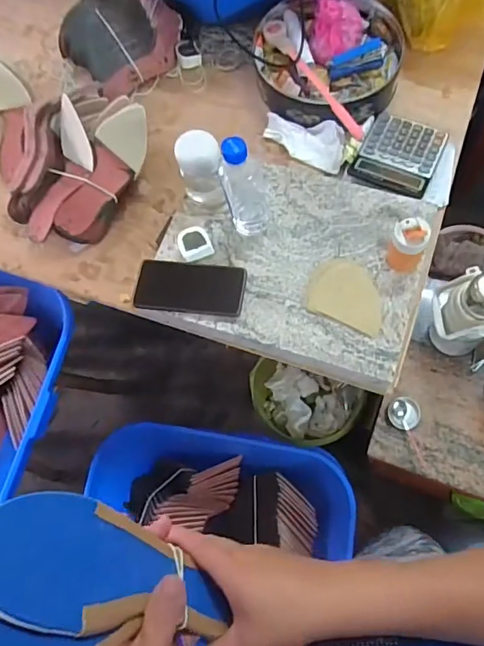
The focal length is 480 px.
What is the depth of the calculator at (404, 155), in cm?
82.5
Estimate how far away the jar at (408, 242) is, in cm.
68.7
